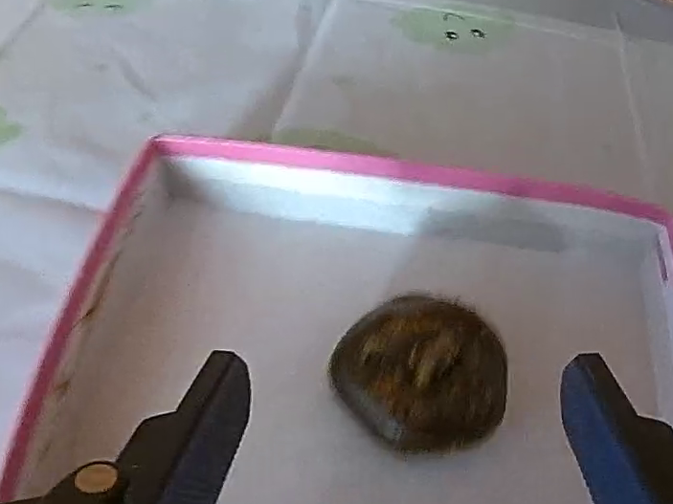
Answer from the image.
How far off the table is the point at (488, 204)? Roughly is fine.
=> 2 centimetres
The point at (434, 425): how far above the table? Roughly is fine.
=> 2 centimetres
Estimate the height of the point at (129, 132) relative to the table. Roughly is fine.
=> 0 centimetres
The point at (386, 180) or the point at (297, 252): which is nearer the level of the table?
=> the point at (297, 252)
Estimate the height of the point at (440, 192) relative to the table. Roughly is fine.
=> 2 centimetres
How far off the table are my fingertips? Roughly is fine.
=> 5 centimetres
